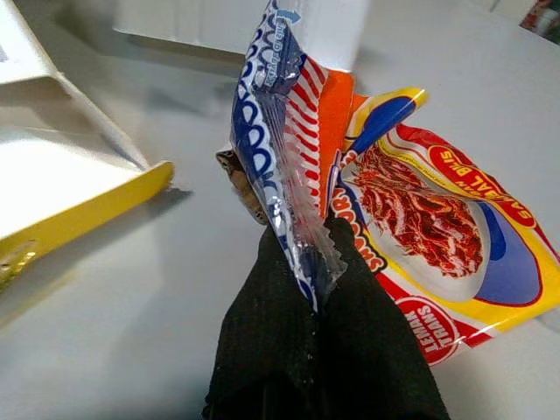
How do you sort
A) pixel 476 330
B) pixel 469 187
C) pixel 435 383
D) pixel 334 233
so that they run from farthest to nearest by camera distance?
pixel 469 187, pixel 476 330, pixel 334 233, pixel 435 383

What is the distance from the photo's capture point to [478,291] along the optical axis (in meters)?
0.111

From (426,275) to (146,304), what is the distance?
88mm

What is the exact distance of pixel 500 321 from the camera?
105 mm

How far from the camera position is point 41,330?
0.310ft

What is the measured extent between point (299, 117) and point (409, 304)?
6.6cm

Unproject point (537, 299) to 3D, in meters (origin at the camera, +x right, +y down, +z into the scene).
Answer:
(0.079, 0.029, 0.108)

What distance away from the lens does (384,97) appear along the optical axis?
0.133 metres

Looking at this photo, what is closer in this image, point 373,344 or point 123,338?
point 373,344

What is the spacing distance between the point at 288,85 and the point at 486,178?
0.312 ft

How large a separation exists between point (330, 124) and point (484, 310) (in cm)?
7.4

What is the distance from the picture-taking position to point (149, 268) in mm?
112

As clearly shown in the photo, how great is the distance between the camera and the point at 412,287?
4.40 inches

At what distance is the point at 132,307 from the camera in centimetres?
10.3

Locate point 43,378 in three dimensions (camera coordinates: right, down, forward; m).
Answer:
(-0.059, 0.043, 0.088)

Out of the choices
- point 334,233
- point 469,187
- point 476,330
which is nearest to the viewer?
point 334,233

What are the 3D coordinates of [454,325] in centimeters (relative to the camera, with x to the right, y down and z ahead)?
(5.1, 3.5, 10.3)

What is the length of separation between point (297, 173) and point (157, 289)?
5.8cm

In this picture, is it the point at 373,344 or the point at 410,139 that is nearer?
the point at 373,344

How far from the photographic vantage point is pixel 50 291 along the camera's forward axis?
101mm

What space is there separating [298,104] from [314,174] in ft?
0.071

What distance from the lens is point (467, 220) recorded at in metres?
0.128

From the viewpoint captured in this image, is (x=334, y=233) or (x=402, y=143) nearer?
(x=334, y=233)
